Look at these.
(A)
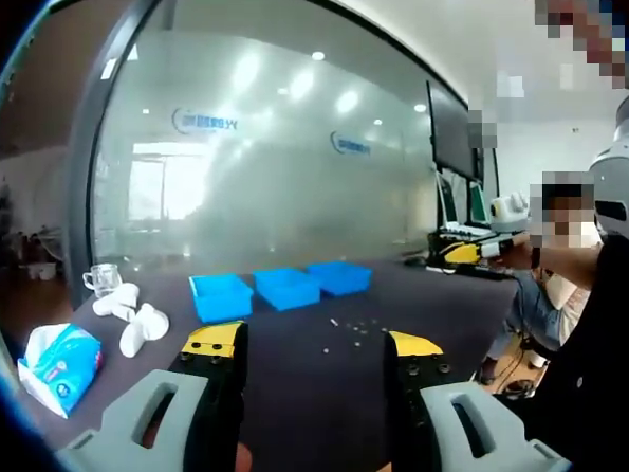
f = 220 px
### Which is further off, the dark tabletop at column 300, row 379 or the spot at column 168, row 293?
The spot at column 168, row 293.

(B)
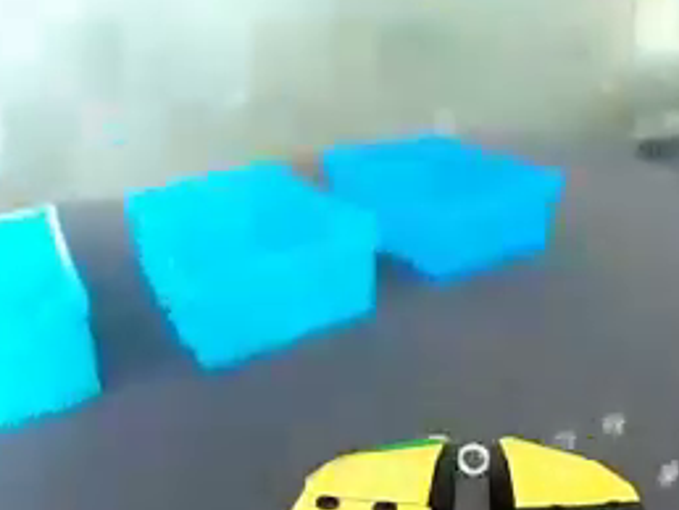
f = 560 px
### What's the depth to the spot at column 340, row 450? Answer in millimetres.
About 226 millimeters.

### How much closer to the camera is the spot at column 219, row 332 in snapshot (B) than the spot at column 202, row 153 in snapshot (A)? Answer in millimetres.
360 millimeters.

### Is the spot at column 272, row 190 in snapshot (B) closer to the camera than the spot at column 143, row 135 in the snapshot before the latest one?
Yes.

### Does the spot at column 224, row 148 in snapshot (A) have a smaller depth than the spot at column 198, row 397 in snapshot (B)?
No.

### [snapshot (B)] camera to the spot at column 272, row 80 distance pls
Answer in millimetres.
About 609 millimeters.

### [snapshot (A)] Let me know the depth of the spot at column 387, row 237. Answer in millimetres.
About 1150 millimeters.

